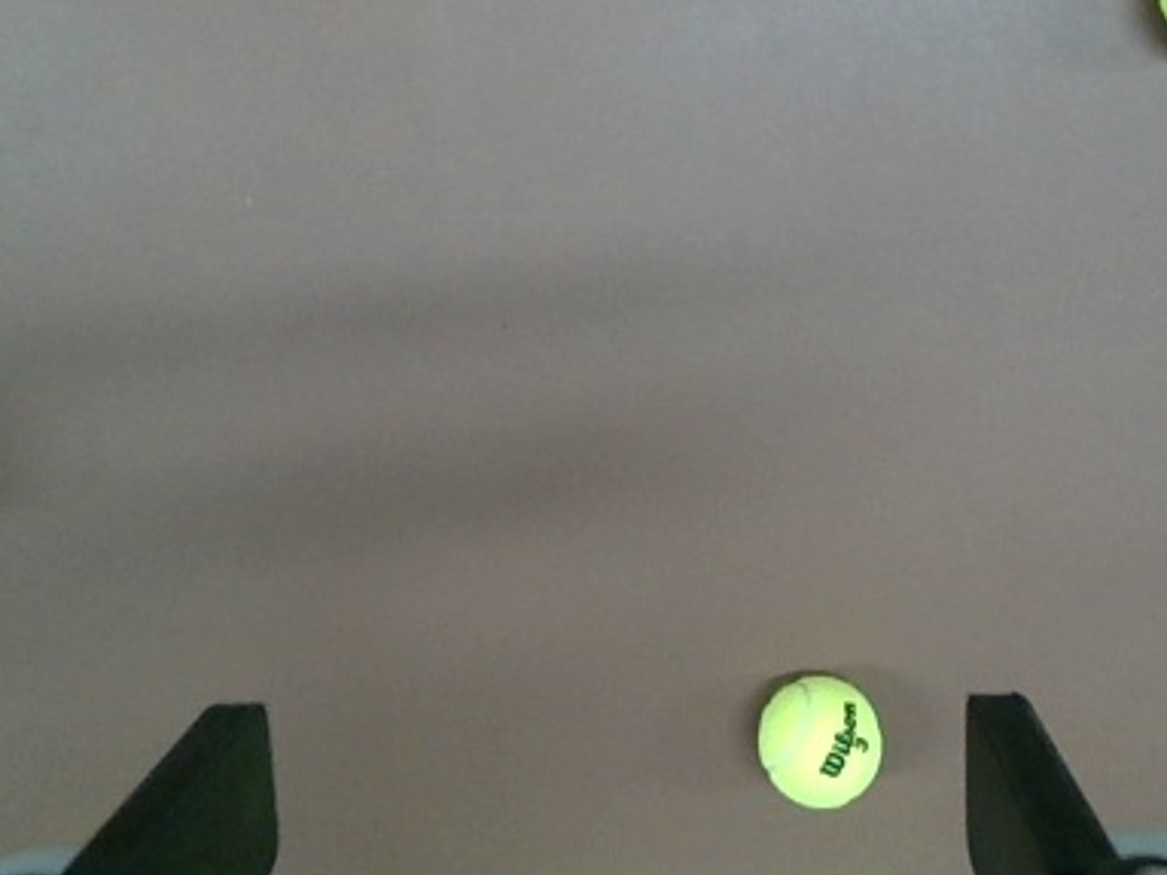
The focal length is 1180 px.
How wide is the tennis ball near (818, 724) from the gripper's point of view? Reply in plain English.
=> In reality, the tennis ball near (818, 724) is 0.067 m wide.
